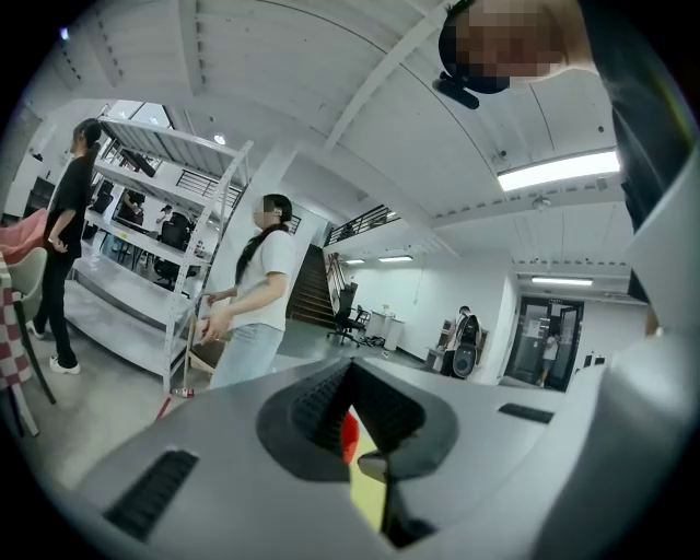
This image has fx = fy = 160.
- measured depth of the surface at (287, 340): 2.10m
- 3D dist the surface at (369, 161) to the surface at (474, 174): 1.24m
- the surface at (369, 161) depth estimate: 1.79m
